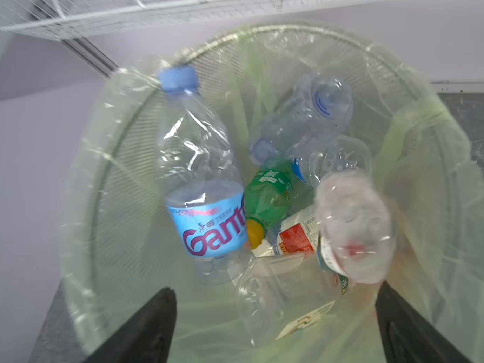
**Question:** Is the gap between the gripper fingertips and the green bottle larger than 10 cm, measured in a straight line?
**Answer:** yes

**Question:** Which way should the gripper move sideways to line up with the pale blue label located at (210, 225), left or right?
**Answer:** left

